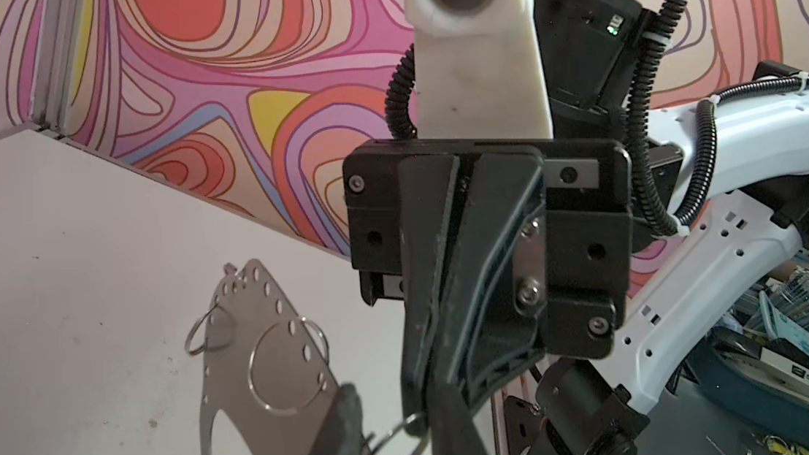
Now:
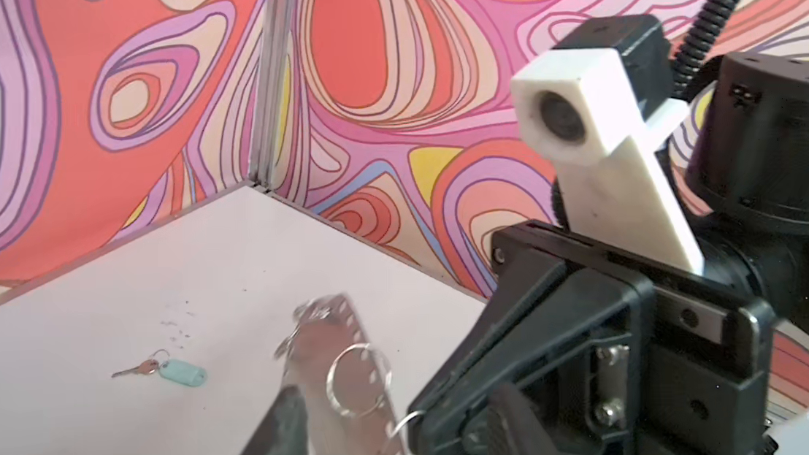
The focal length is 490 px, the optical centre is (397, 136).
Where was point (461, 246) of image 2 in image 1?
[304, 196]
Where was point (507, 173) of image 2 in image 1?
[354, 120]
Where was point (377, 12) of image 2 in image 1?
out of view
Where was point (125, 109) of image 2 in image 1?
out of view
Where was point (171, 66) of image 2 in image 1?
out of view
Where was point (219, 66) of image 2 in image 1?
out of view
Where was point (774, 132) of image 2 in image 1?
moved
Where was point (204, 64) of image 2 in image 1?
out of view
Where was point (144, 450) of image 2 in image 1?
out of view
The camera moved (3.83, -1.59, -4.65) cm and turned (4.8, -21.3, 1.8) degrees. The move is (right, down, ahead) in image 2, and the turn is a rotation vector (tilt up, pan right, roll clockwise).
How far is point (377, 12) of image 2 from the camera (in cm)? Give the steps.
In image 1: out of view, so can't triangulate
Estimated depth ≈ 78.8 cm
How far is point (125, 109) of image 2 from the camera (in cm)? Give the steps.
In image 1: out of view, so can't triangulate
Estimated depth ≈ 66.9 cm
